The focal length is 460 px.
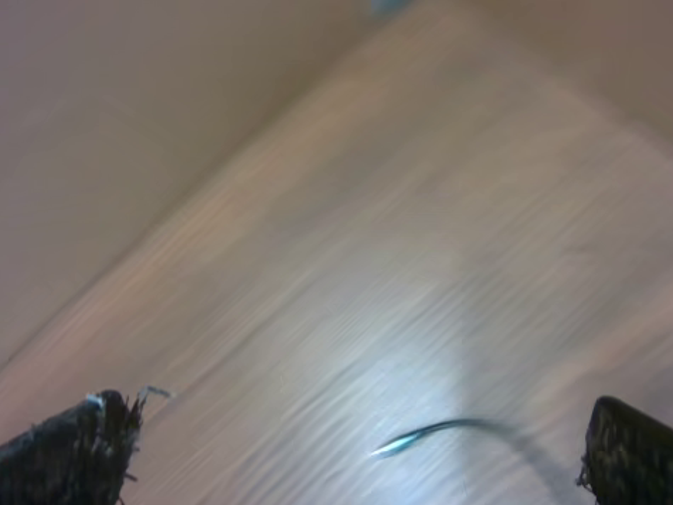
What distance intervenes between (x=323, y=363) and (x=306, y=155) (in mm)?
209

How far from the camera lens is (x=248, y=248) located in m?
0.463

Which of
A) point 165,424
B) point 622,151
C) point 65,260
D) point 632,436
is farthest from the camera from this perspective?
point 65,260

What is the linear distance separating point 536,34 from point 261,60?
0.251m

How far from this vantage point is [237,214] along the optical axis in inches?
18.82

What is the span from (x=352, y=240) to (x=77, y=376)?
31.2cm

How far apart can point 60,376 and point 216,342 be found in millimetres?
178

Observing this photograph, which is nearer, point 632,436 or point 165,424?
point 632,436

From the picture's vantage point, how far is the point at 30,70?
0.331 meters

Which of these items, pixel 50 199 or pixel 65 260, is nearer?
pixel 50 199

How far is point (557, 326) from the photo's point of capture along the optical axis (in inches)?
14.12

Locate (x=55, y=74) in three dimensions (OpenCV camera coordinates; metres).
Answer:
(-0.203, -0.129, 0.344)

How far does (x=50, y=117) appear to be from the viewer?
1.187 ft

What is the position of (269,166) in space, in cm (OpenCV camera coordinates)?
(-6.8, -8.9, 48.3)

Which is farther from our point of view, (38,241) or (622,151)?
(38,241)

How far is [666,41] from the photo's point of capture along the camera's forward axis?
10.99 inches

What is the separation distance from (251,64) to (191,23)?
7.3 cm

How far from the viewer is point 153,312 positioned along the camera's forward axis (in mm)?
474

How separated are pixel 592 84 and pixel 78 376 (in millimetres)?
551

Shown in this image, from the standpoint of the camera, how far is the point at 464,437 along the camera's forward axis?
0.357 m

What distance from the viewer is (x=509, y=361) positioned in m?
0.363

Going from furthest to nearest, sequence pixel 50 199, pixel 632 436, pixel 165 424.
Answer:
pixel 165 424
pixel 50 199
pixel 632 436

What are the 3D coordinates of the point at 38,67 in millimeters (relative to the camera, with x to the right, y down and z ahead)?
(-208, -130, 333)
